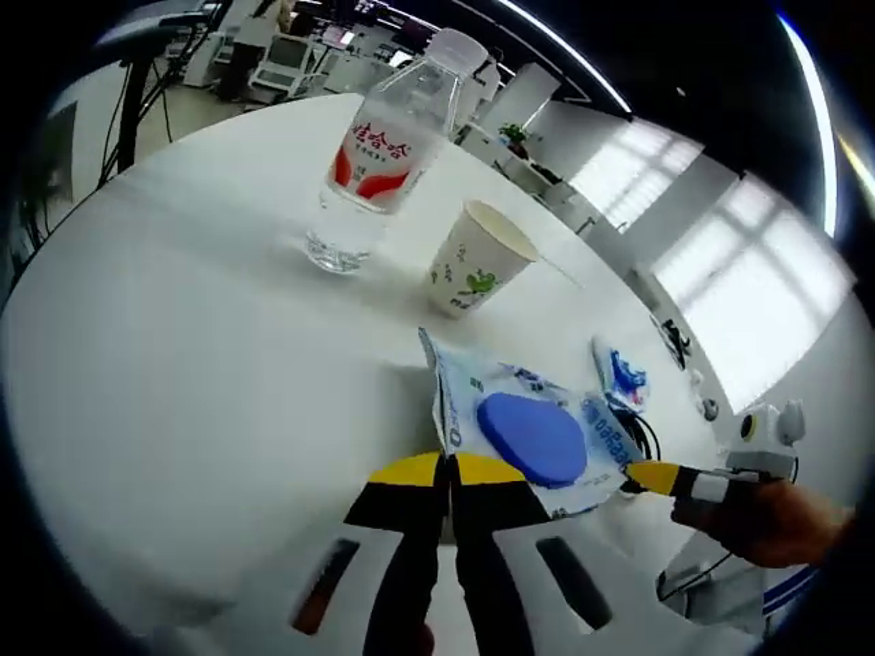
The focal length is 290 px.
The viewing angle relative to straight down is 52°.
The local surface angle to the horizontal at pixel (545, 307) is 0°.
